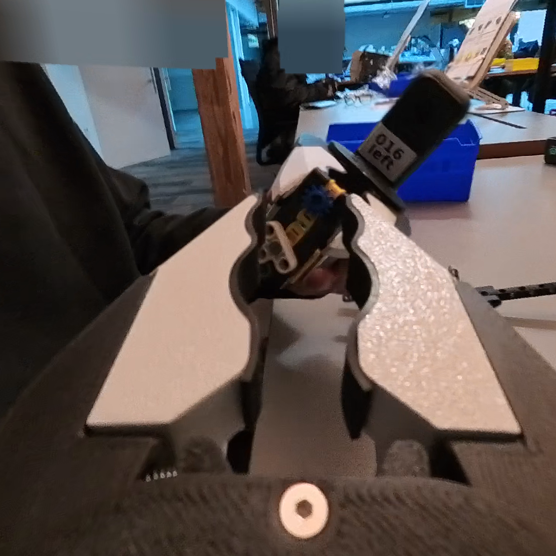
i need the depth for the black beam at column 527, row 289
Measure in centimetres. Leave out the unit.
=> 34.4
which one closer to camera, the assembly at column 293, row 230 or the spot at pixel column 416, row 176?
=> assembly at column 293, row 230
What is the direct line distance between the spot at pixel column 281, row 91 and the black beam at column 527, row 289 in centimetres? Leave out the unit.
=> 216.1
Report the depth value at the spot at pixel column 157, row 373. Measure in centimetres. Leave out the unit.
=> 7.5
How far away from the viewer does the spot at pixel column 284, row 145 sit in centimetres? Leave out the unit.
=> 236.6
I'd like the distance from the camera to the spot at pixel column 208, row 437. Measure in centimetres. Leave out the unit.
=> 7.2
